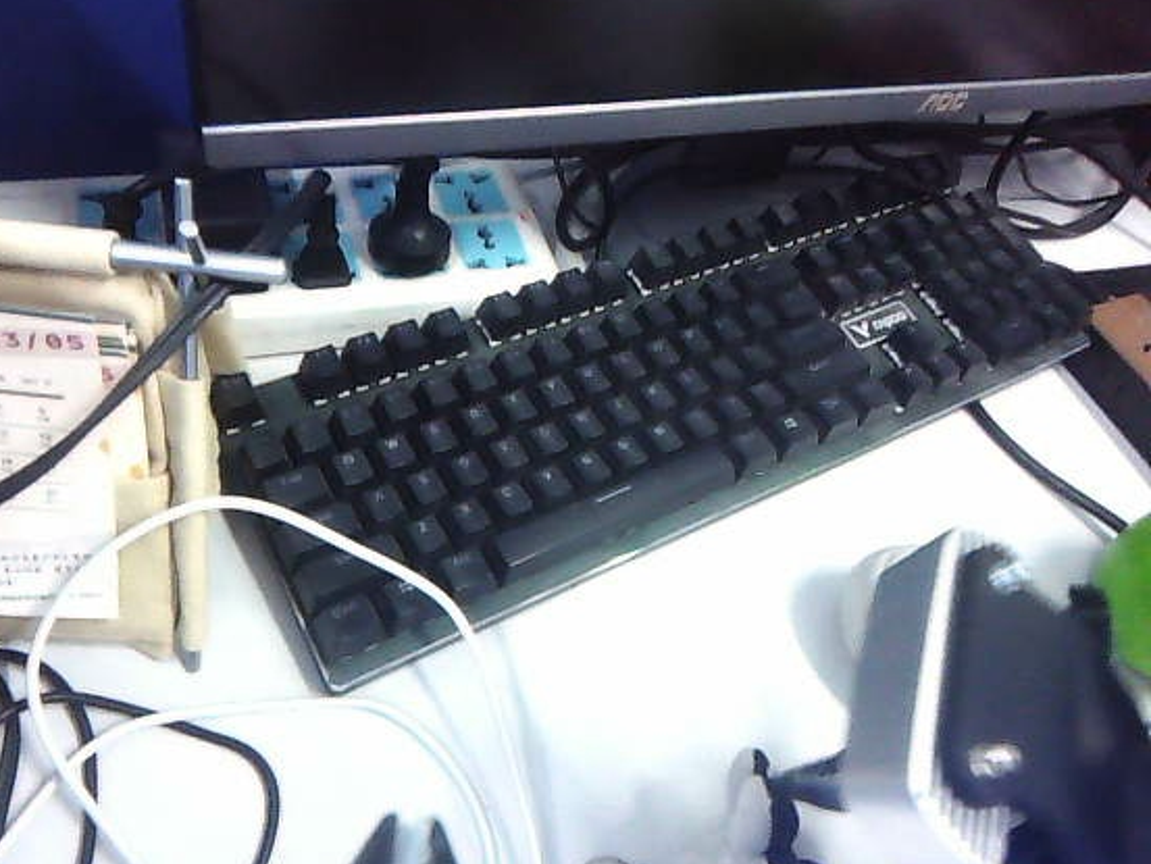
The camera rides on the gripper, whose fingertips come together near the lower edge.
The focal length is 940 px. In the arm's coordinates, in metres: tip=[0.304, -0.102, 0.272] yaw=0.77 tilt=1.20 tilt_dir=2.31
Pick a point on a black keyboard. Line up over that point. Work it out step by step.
Black keyboard: pixel (515, 446)
Going straight down, the gripper lands: below the image
Offset right in the image ≈ 0.033 m
Offset up in the image ≈ 0.220 m
Image right, in the arm's axes = (cos(yaw), sin(yaw)) = (cos(0.77), sin(0.77)) = (0.718, 0.696)
Image up, in the arm's axes = (-sin(yaw), cos(yaw)) = (-0.696, 0.718)
Move = offset right × image right + offset up × image up = 0.033 × (0.718, 0.696) + 0.220 × (-0.696, 0.718) = (-0.129, 0.181) m
New position = tip + move = (0.304, -0.102) + (-0.129, 0.181) = (0.175, 0.079) m
Distance to move = √((-0.129)² + 0.181²) = 0.222 m
Lined up to begin with (within 0.02 m)? 0.222 ≥ 0.02, so no
